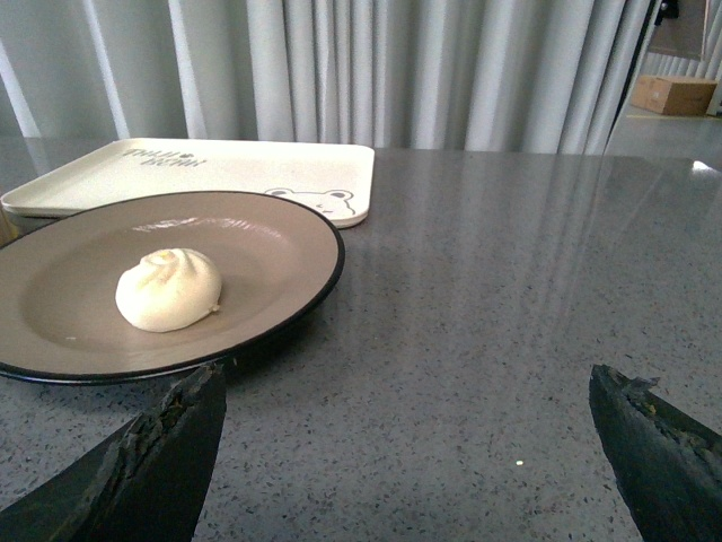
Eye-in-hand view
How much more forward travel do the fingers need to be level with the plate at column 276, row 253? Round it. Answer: 22 centimetres
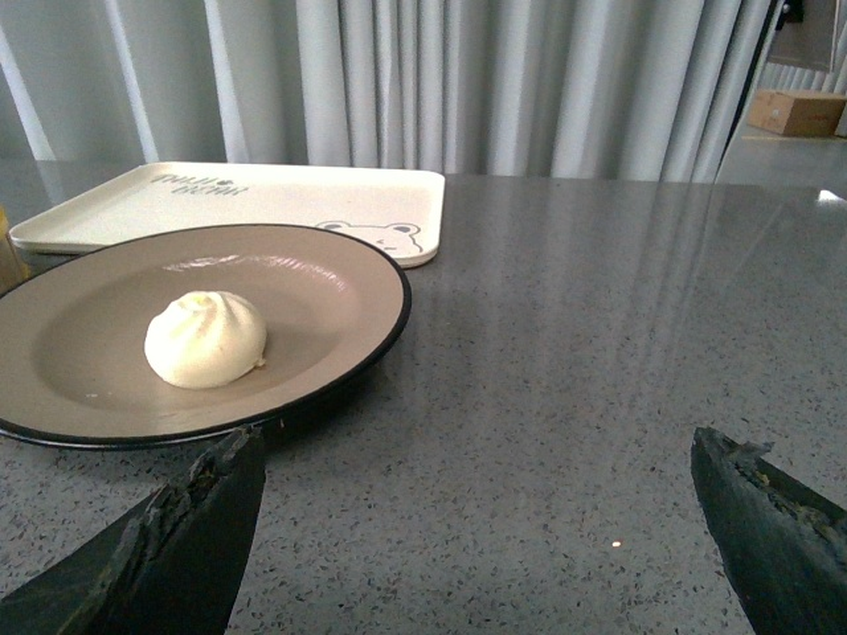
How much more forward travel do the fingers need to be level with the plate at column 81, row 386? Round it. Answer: 13 centimetres
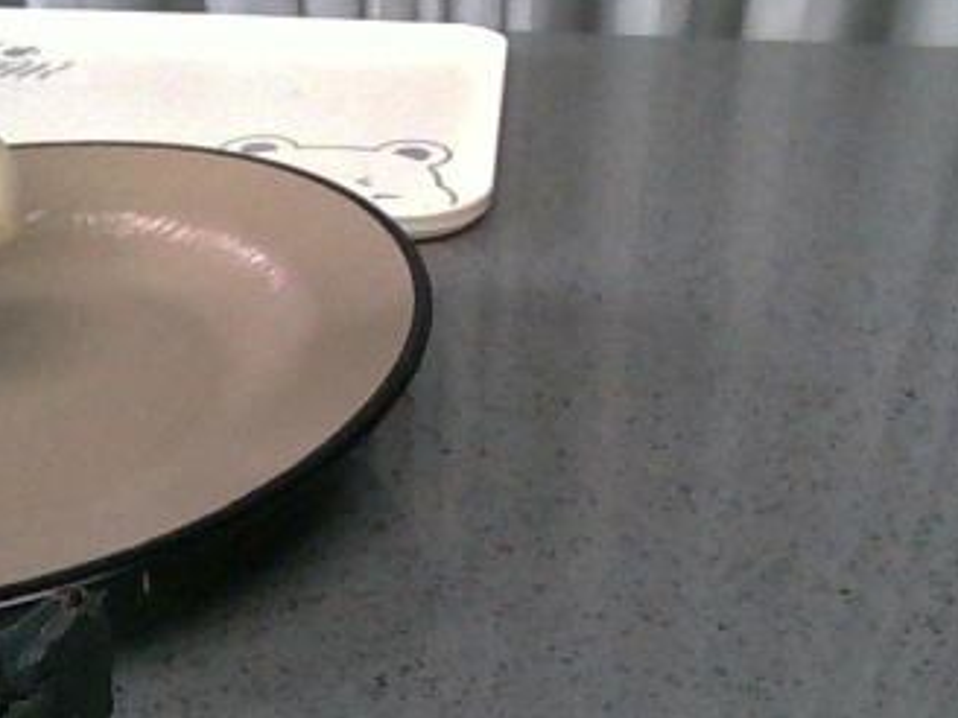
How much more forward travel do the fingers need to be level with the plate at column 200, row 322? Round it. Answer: 22 centimetres
